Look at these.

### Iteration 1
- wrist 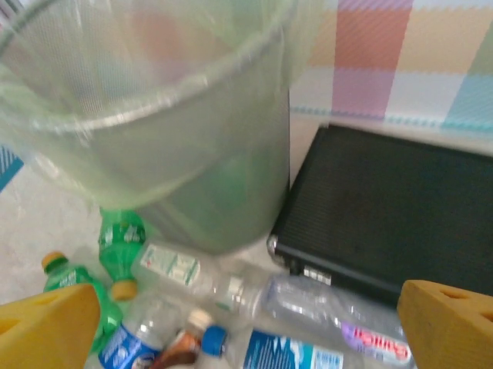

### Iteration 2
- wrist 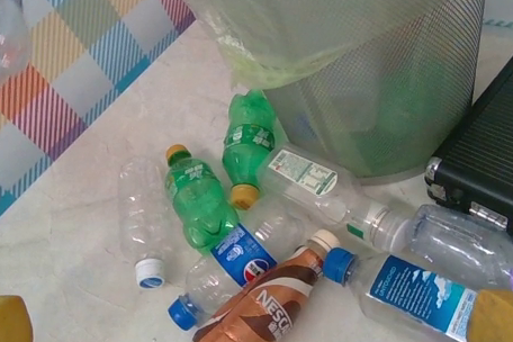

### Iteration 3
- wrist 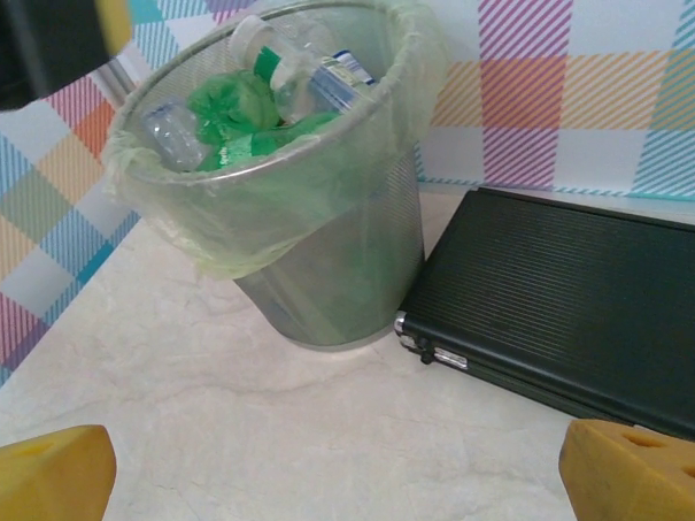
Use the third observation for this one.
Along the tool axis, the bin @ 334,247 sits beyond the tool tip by 285 mm.
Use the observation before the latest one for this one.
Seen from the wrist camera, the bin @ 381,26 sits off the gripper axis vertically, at 14 mm up.
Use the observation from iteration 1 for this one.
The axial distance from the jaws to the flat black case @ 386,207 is 227 mm.
